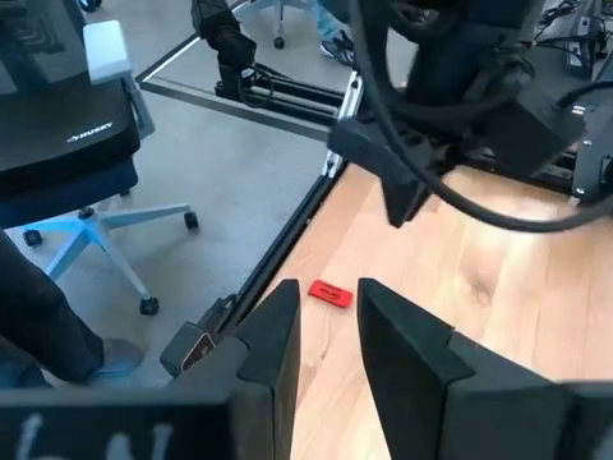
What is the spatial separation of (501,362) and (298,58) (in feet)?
8.592

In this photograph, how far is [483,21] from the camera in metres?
0.234

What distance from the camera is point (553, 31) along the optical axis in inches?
85.79

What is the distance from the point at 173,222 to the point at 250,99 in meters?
1.027

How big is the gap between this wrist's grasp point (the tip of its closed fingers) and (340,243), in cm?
42.6

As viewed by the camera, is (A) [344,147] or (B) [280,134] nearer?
(A) [344,147]

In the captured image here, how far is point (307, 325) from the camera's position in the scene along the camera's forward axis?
46.1 cm

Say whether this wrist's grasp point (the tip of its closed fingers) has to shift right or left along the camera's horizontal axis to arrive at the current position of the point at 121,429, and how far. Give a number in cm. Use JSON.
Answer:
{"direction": "left", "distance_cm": 2.3}

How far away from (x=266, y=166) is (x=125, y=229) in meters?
0.642

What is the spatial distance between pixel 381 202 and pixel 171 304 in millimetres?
1040

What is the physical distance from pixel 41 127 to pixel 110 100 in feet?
0.605

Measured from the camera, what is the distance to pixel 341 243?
1.752ft

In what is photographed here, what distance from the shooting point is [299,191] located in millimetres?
1725

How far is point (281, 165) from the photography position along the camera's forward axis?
183.7 centimetres

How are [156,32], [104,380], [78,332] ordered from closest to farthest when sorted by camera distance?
1. [78,332]
2. [104,380]
3. [156,32]

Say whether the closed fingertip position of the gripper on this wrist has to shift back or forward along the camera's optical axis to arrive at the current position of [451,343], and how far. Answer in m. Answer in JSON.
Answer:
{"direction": "back", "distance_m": 0.037}

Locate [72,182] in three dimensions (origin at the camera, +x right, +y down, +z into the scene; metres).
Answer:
(-0.600, -0.123, 1.038)

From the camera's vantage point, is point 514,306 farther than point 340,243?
No

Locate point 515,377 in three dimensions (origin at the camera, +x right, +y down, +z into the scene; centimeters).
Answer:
(3.1, 2.2, 6.2)

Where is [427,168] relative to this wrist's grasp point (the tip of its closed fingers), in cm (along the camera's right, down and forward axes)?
(6.2, -5.4, 13.1)

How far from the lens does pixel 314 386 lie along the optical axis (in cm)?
41.7

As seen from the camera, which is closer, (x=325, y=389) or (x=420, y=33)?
(x=420, y=33)

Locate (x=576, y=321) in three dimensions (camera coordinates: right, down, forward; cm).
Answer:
(29.3, 9.9, 45.4)

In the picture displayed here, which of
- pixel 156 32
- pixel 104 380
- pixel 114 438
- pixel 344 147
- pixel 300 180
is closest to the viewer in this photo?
pixel 114 438

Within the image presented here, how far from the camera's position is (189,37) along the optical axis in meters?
2.818

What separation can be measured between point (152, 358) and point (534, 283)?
113.9 cm

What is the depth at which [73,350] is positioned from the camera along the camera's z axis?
3.488 feet
